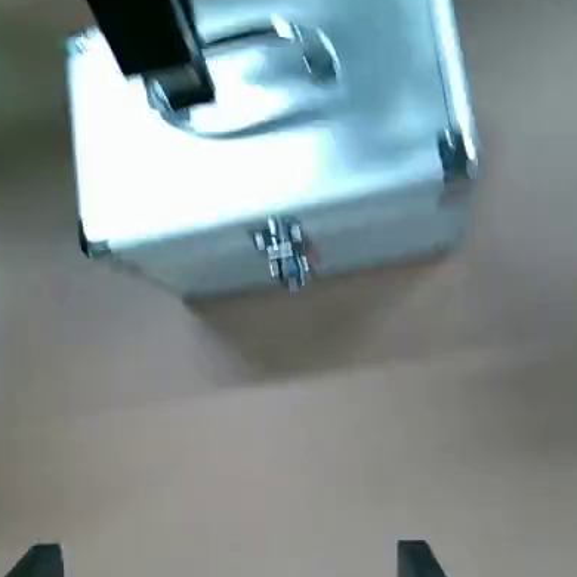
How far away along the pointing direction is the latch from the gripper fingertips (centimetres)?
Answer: 20.8
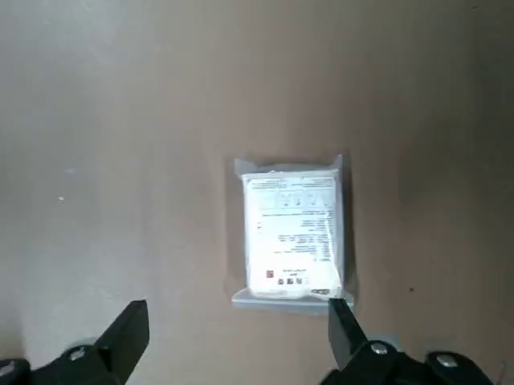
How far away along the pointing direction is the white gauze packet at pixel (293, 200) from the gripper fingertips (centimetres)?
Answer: 8.1
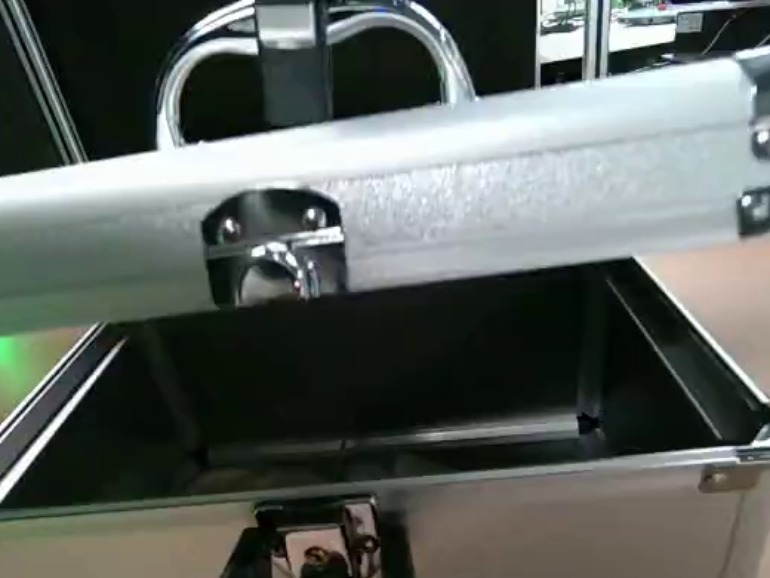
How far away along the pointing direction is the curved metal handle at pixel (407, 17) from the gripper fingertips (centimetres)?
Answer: 5.4
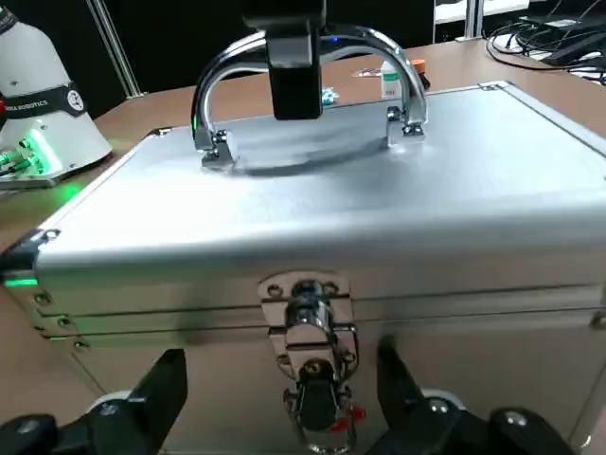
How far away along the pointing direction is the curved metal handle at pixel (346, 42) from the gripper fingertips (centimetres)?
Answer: 1.0
